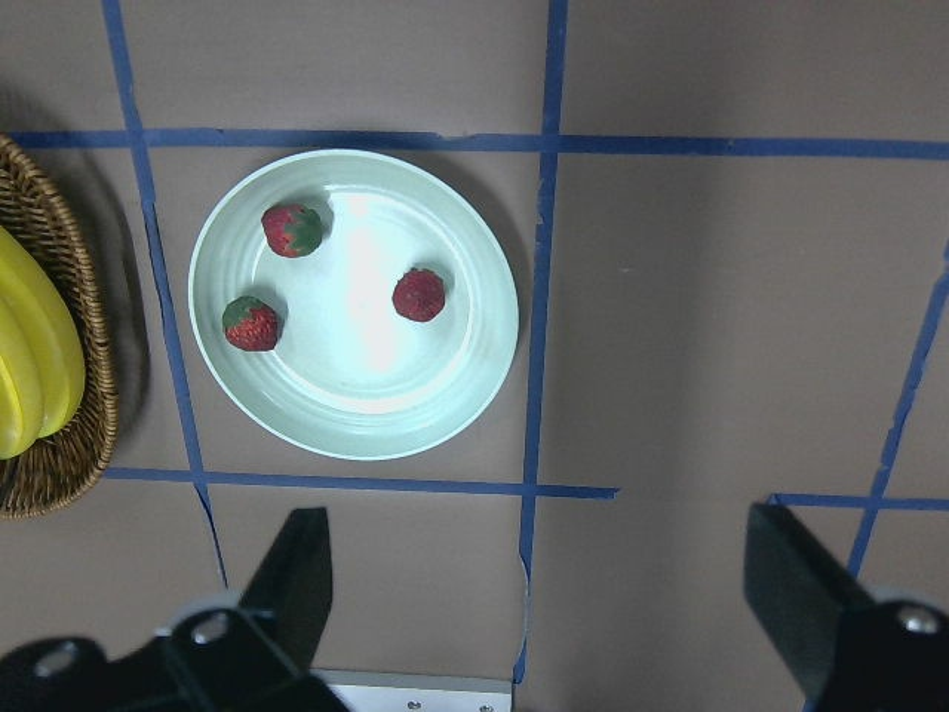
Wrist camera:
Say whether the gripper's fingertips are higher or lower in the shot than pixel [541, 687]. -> higher
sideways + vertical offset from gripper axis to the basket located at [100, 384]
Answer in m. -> 0.257 to the left; 0.036 down
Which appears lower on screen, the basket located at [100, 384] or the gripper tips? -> the gripper tips
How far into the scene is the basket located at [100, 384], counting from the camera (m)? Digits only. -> 0.428
